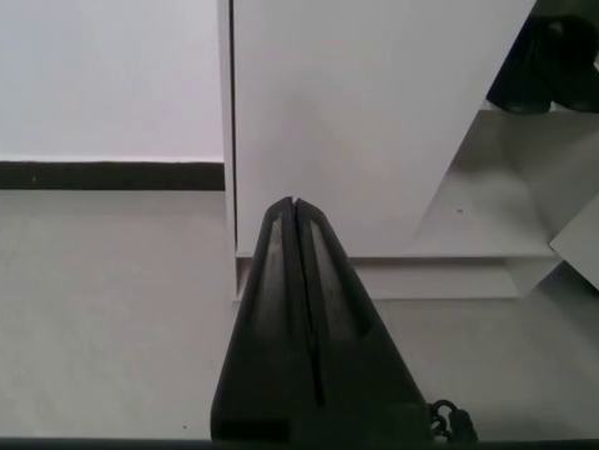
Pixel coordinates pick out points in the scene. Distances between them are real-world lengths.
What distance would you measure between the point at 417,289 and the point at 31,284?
2.281 feet

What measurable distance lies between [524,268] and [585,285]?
0.539 feet

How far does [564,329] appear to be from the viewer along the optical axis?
2.530 feet

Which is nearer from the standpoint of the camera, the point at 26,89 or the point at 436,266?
the point at 26,89

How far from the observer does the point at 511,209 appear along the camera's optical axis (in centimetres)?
72.9

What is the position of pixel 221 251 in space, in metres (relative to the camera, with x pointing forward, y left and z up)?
(0.764, 0.150, -0.051)

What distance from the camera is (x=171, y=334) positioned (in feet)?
2.153

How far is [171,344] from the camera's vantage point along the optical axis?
64.6 cm

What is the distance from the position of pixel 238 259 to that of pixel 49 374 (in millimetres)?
346

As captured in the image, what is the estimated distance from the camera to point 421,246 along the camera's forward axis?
645mm

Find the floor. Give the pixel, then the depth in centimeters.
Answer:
(51, 313), 64.8 centimeters

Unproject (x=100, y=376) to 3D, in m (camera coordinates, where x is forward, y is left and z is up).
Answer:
(0.599, 0.310, -0.236)

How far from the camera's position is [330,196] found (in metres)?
0.515

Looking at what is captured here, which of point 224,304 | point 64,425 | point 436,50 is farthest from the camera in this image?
point 224,304

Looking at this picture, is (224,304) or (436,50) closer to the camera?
(436,50)

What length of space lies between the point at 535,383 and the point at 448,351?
0.472ft

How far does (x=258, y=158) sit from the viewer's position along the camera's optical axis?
45.1cm

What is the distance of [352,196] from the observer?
51.9cm
